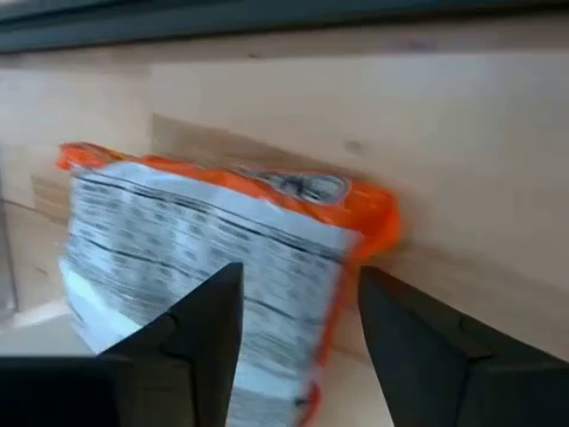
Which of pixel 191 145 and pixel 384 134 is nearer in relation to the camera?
pixel 384 134

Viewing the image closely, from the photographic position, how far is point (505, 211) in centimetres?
11.0

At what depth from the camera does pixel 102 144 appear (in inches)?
7.77

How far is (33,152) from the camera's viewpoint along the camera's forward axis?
0.235 m

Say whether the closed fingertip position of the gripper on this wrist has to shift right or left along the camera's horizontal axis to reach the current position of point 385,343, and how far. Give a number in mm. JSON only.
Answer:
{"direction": "right", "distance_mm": 17}

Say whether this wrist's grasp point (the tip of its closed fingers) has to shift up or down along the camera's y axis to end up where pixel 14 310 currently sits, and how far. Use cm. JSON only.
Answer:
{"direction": "down", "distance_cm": 6.0}

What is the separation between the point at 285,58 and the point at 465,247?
0.085 meters

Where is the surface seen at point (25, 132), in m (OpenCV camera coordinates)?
(-0.164, -0.051, 0.235)

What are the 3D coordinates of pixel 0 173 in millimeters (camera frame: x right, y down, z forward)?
(-204, -28, 265)

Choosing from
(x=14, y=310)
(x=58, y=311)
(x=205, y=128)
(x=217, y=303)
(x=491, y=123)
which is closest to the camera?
(x=217, y=303)

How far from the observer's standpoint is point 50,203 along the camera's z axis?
23.8cm

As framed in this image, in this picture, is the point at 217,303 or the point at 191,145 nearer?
the point at 217,303

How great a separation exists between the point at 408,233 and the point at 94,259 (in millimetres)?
109

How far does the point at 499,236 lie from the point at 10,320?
0.366 metres

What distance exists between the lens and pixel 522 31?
0.325 ft

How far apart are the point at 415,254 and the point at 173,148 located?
0.365ft

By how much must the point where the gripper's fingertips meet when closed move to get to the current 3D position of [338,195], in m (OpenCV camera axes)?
(0.011, -0.025, 0.009)

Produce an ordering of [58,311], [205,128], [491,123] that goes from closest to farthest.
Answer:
[491,123], [205,128], [58,311]

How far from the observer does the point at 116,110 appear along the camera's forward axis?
0.186m

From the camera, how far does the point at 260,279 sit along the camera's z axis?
12.0cm

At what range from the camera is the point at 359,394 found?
0.483 feet

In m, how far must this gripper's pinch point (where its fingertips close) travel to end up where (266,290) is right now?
0.016

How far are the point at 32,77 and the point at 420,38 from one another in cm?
21.7

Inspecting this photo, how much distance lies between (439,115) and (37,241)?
0.264 m

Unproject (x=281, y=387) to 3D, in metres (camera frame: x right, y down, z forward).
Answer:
(-0.001, 0.057, 0.126)

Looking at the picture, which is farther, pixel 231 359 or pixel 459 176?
pixel 459 176

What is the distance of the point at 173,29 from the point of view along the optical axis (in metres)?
0.139
